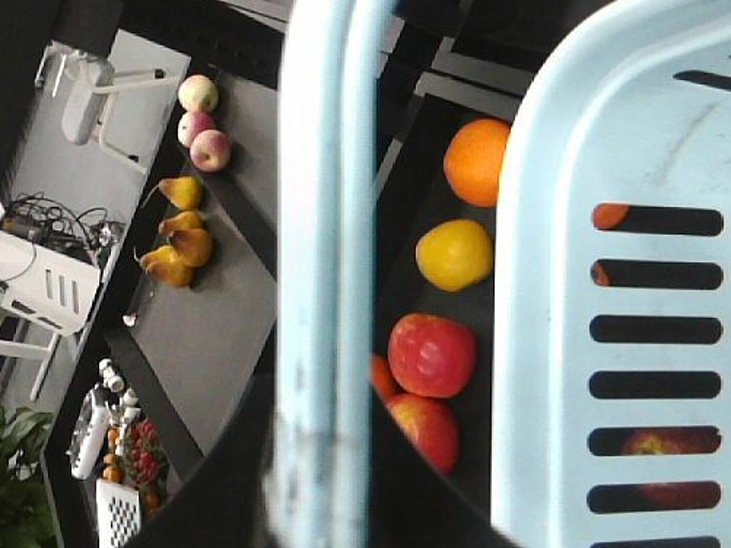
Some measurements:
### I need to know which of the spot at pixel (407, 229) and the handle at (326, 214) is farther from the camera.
the spot at pixel (407, 229)

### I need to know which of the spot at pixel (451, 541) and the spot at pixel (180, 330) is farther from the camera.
the spot at pixel (180, 330)

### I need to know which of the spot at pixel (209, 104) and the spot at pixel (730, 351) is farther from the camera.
the spot at pixel (209, 104)

